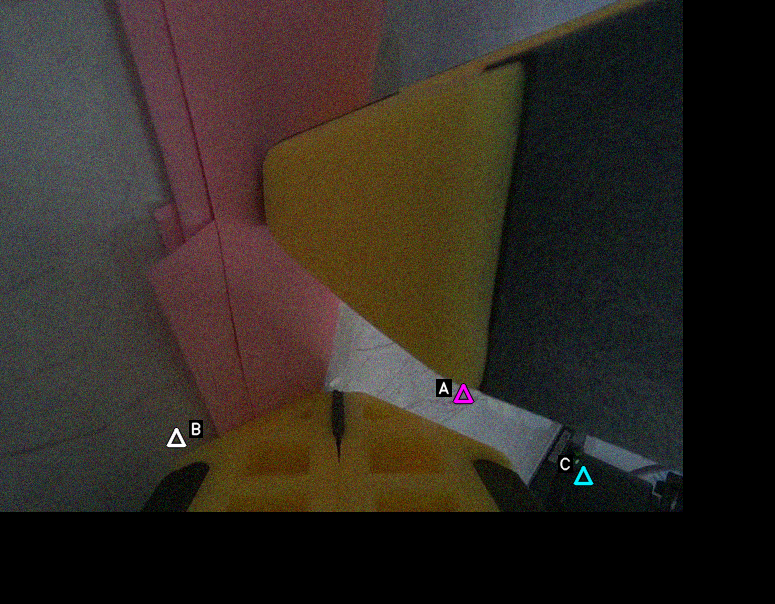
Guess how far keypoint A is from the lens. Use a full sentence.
In camera coordinates, keypoint A has a depth of 160 mm.
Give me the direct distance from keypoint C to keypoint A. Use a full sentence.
A string stretched from keypoint C to keypoint A would measure 253 mm.
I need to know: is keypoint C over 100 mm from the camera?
yes
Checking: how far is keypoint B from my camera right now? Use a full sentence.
The picture puts keypoint B at a depth of 67 mm.
